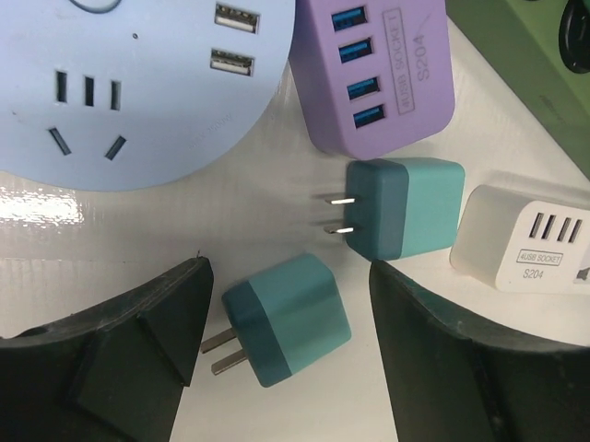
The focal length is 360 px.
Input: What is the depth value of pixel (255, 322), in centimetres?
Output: Roughly 14.1 centimetres.
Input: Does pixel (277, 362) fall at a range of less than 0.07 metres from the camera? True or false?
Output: False.
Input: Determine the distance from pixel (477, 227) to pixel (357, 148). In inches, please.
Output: My estimate is 3.9 inches.
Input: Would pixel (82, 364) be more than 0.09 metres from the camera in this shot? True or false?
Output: False.
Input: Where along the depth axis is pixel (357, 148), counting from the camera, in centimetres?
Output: Maybe 12.7 centimetres.
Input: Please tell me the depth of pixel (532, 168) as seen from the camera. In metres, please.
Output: It's roughly 0.202 metres from the lens.
